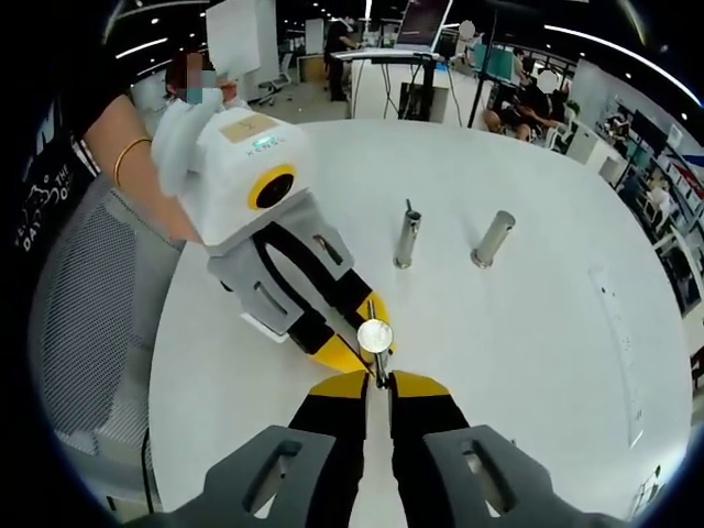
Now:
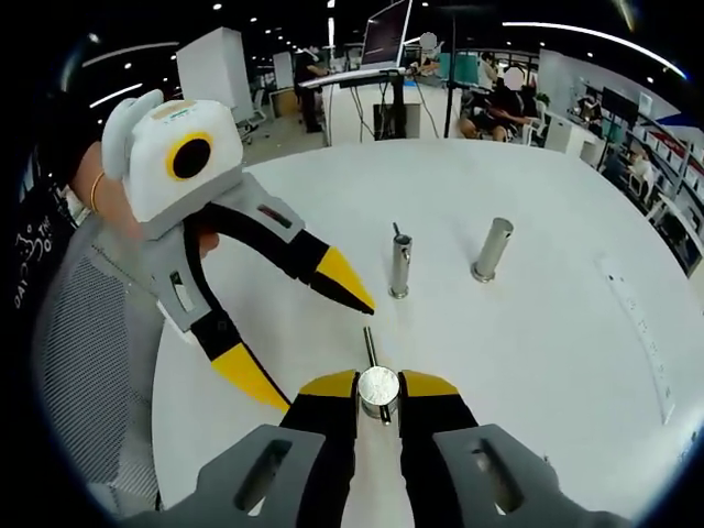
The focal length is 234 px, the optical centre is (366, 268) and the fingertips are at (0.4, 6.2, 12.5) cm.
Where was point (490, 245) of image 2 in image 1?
[491, 235]
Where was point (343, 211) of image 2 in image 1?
[360, 182]
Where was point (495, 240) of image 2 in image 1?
[497, 231]
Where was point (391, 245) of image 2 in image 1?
[401, 219]
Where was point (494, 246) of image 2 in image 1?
[495, 237]
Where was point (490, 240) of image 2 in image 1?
[492, 230]
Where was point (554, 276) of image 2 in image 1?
[548, 276]
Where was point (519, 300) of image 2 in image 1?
[511, 291]
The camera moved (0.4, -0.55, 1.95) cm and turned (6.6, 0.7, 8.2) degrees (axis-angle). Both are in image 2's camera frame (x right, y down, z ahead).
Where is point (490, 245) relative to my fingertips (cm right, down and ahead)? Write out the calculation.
In image 1: (491, 235)
Lens distortion: too large to triangulate
Depth: about 18.5 cm
Right of the camera: about 10.9 cm
Down from the camera: about -2.0 cm
From the fingertips = (right, down, depth) - fingertips = (10.9, -2.0, 18.5) - (0.4, 6.2, 12.5) = (10.5, -8.2, 6.0) cm
Between the fingers? no
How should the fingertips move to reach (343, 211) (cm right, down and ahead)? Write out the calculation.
In image 1: (360, 182)
Lens distortion: small
Corrected for the turn = (360, 182) rotated by (-6.6, -0.7, -8.2) degrees = (347, 213)
Shift in x = 347 - 343 = 4 px, too small to triangulate
Depth: about 29.5 cm
Right of the camera = (x - centre x) * depth / focal length = (343 - 366) * 29.5 / 234 = -2.9 cm
Down from the camera = (y - centre y) * depth / focal length = (211 - 268) * 29.5 / 234 = -7.2 cm
From the fingertips = (right, down, depth) - fingertips = (-2.9, -7.2, 29.5) - (0.4, 6.2, 12.5) = (-3.3, -13.4, 17.0) cm
Between the fingers? no
